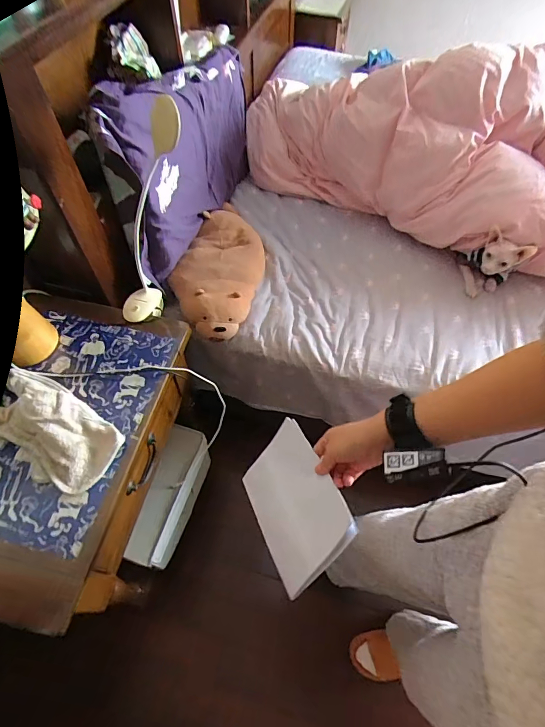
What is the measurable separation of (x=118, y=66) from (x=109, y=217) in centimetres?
36.4

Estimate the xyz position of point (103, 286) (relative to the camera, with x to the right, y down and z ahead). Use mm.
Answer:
(-393, -178, 905)

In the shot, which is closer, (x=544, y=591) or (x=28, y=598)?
(x=544, y=591)

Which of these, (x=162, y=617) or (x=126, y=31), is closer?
(x=126, y=31)

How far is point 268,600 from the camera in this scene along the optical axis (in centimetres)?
125.2

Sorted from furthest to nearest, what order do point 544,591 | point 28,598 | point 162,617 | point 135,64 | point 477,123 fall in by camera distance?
point 162,617
point 477,123
point 135,64
point 28,598
point 544,591

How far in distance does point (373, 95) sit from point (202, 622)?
1576mm

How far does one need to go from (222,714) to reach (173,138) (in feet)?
4.623

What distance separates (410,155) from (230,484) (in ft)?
3.784

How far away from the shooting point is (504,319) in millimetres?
1031

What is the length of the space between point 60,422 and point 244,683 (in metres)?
0.975

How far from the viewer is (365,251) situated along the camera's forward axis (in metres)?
1.133

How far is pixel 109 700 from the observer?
3.415 feet

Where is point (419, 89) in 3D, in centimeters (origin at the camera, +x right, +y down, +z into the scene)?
(37.6, -70.4, 100.1)

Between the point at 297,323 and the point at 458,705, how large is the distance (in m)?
0.753

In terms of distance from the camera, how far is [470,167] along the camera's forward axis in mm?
1026

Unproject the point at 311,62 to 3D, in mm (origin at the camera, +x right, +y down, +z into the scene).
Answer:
(159, -1217, 1580)

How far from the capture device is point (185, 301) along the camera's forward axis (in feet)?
3.058

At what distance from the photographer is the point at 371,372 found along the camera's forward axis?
0.957m

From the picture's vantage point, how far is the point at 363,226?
1.175m

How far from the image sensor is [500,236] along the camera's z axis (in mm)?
1010

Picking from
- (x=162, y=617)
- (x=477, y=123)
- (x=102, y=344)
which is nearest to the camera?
(x=102, y=344)

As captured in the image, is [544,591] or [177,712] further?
[177,712]
